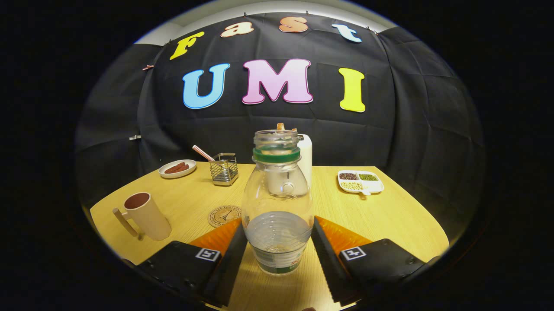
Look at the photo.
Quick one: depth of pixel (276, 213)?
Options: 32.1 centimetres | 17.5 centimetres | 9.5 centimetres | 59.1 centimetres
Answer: 9.5 centimetres
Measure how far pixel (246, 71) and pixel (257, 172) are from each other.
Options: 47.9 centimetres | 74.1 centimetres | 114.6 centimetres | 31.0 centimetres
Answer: 74.1 centimetres
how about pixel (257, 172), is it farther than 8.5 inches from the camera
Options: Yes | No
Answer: No
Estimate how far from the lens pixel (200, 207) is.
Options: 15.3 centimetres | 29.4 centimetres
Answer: 29.4 centimetres
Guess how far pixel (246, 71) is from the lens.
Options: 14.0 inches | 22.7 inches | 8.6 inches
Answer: 22.7 inches
